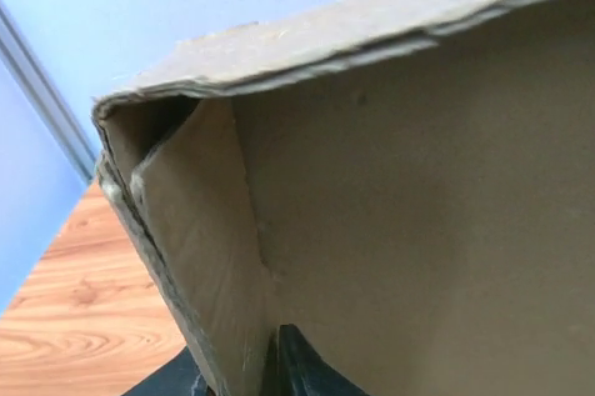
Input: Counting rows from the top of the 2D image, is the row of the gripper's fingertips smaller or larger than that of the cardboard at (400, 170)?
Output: Larger.
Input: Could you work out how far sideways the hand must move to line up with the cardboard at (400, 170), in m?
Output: Right by 0.043 metres.
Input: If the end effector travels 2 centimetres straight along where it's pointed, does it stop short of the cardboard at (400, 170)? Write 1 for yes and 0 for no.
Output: 1
